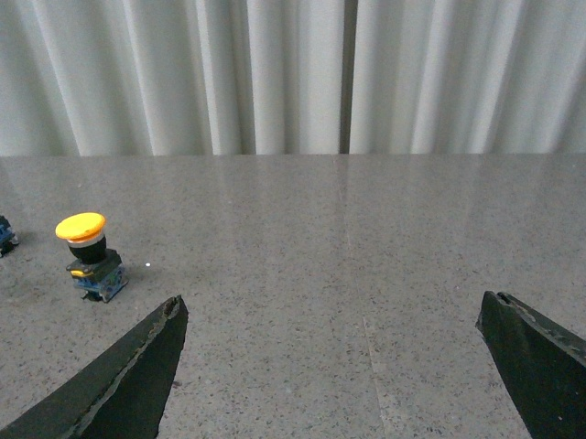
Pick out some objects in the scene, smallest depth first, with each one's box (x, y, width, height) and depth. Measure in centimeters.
- small robot with yellow top: [55, 212, 73, 91]; 32.0 cm
- white curtain: [0, 0, 586, 155]; 62.7 cm

